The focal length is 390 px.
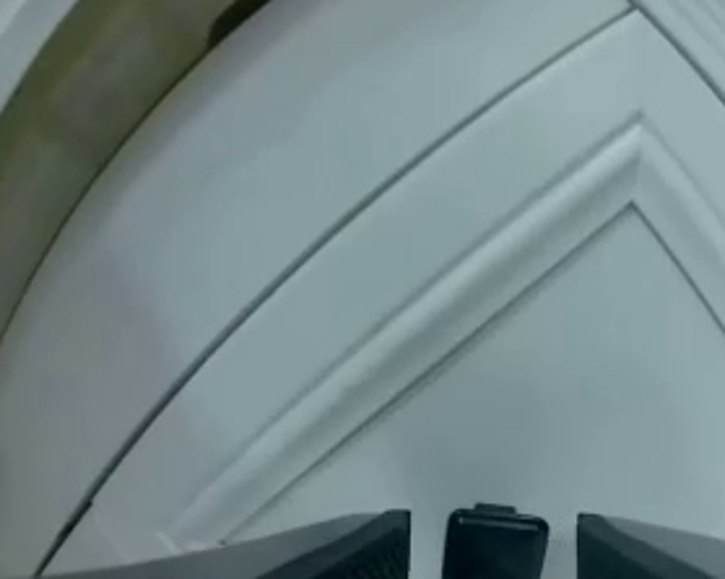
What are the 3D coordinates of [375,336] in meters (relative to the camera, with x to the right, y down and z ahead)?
(0.004, 0.015, 0.124)

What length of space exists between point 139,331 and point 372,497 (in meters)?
0.110

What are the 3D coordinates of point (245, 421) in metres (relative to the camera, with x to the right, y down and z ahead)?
(-0.042, 0.045, 0.138)

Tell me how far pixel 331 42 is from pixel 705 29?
13.5 centimetres

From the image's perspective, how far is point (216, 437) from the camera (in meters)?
0.141

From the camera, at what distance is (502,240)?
0.113 meters

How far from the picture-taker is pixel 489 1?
0.119m

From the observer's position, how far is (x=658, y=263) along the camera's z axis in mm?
100

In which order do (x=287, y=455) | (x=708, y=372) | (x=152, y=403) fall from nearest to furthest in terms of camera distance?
(x=708, y=372), (x=287, y=455), (x=152, y=403)

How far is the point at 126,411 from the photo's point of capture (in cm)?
15.8

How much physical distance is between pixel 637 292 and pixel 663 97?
0.221ft

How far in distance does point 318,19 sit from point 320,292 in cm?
10.2

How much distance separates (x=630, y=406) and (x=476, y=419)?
5.1cm

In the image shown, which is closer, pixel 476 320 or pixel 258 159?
pixel 476 320

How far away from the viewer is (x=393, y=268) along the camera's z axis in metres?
0.123

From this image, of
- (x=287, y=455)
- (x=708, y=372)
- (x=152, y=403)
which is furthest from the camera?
(x=152, y=403)

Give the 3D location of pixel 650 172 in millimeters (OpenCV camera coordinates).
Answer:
(88, -40, 99)

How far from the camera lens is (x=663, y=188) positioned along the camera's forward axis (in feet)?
0.322

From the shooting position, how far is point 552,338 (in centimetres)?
11.0

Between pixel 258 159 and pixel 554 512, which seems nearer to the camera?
pixel 554 512

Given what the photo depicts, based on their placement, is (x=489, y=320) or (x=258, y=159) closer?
(x=489, y=320)

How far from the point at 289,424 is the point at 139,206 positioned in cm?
10.5

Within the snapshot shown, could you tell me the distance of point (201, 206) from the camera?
14.8cm
